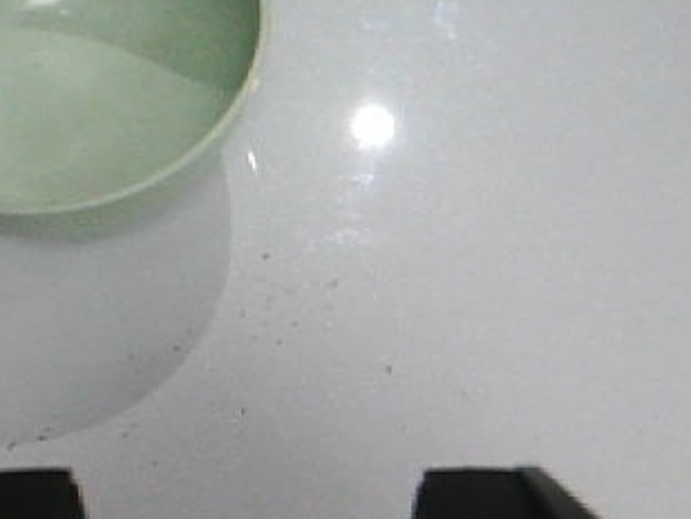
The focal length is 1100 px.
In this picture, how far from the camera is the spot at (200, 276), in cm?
Estimated at 35.0 cm.
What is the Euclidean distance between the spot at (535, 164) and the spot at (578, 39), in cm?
~5.6 cm
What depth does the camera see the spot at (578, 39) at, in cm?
40.7 cm, roughly.
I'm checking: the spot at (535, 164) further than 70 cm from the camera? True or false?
False.
